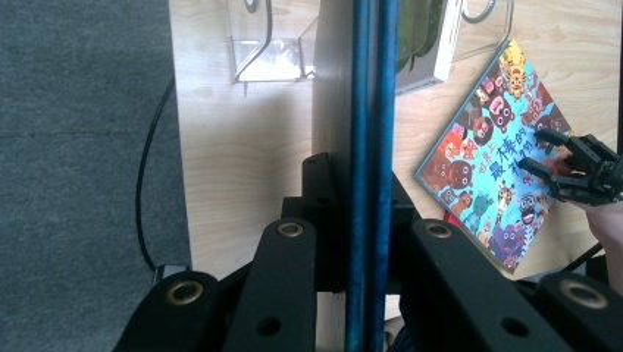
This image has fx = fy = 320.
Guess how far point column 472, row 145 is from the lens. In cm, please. 45.8 cm
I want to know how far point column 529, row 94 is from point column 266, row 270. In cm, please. 57.7 cm
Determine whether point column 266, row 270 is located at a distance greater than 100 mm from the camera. No
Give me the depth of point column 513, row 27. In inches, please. 19.8 in
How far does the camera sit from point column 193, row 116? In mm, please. 335 mm
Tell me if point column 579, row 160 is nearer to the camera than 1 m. Yes
